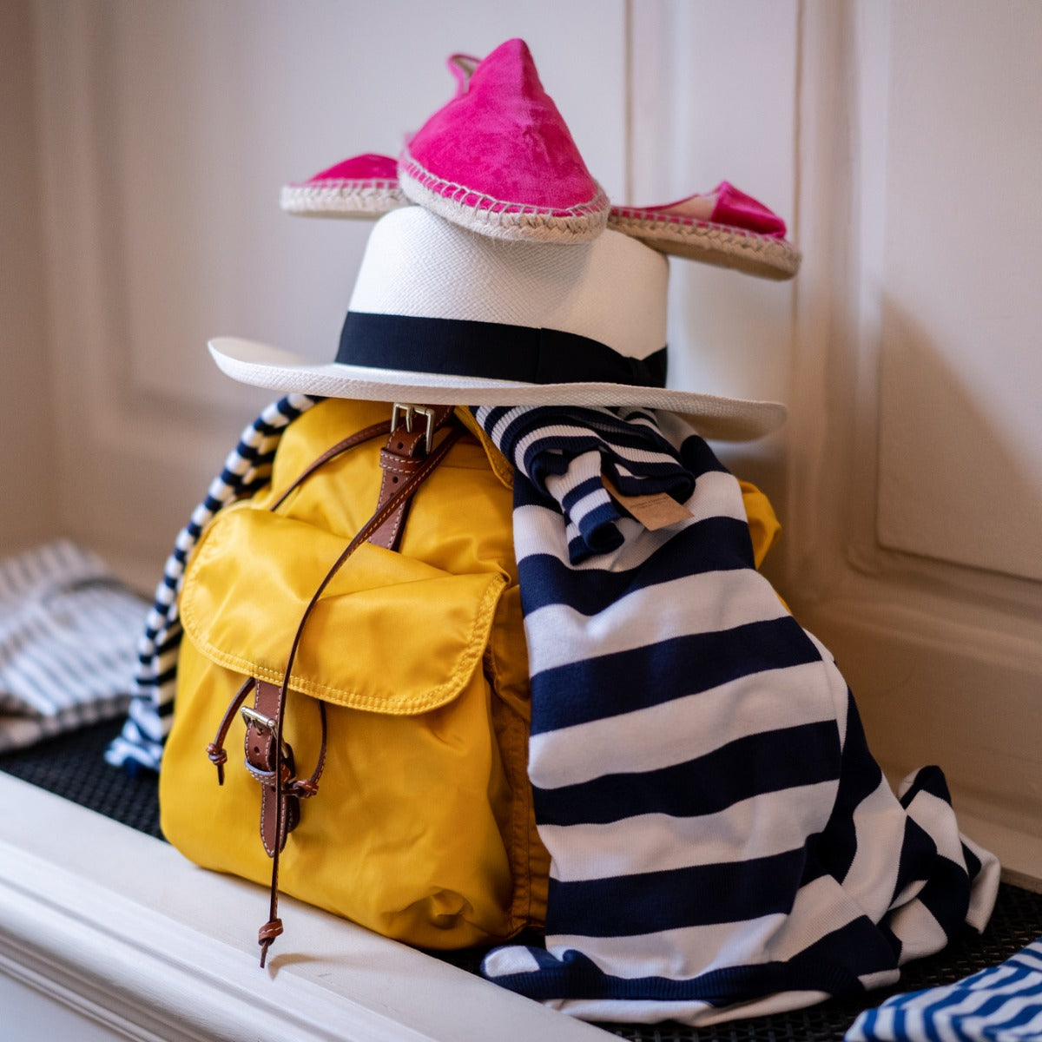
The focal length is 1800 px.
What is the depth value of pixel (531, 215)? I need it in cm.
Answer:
100.0 centimeters
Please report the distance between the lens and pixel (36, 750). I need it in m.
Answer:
1.319 meters
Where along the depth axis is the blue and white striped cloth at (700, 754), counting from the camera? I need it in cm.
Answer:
97.6 centimeters
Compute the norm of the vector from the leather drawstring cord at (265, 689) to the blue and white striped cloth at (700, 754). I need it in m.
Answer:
0.254 meters
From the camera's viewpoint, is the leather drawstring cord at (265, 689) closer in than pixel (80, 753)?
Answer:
Yes
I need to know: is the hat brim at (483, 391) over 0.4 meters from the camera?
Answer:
Yes
